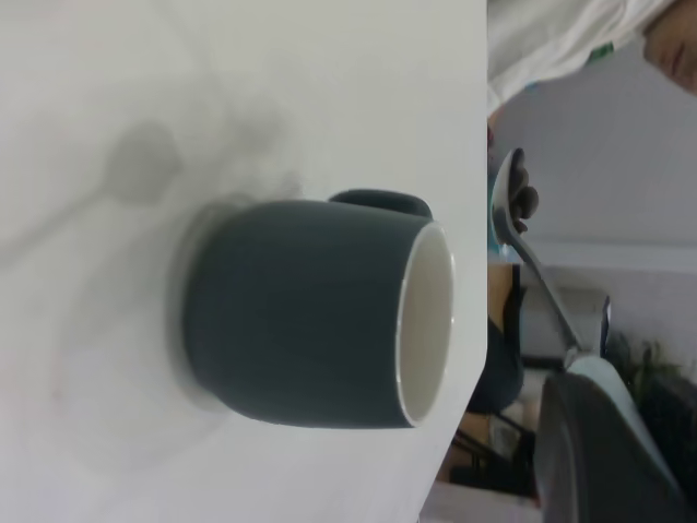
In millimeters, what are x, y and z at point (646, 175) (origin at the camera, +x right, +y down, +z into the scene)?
(802, -233, 1814)

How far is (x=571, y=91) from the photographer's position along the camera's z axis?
1743 mm

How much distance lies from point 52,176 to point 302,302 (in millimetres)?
90

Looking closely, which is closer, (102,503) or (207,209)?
(102,503)

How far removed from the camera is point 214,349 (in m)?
0.258

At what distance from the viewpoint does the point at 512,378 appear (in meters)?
1.168

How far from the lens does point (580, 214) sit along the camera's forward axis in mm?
1941

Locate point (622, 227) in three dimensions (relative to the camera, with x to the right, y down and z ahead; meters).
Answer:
(0.784, -0.097, 1.926)

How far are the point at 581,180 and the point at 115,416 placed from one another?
1.821 m

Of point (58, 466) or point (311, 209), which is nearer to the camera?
point (58, 466)

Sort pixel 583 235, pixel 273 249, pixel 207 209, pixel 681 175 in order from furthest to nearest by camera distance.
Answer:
pixel 583 235 → pixel 681 175 → pixel 207 209 → pixel 273 249

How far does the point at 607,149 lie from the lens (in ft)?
5.919

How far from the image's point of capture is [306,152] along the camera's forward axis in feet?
1.163

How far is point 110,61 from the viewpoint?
0.740 ft

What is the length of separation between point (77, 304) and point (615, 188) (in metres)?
1.854

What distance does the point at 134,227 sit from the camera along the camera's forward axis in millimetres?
239

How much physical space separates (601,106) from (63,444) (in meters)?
1.759

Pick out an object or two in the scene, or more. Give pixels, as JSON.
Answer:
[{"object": "spoon", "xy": [504, 207]}]
